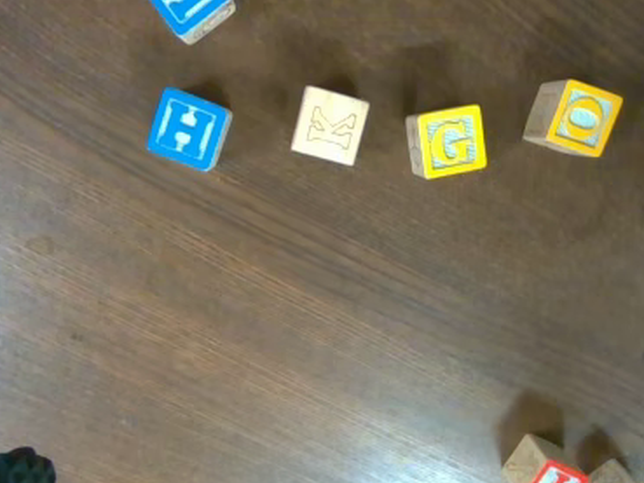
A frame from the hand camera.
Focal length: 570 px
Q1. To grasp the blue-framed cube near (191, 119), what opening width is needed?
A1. 3.2 cm.

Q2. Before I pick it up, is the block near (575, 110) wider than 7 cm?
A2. Nope.

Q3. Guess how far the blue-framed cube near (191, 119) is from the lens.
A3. 25.9 cm.

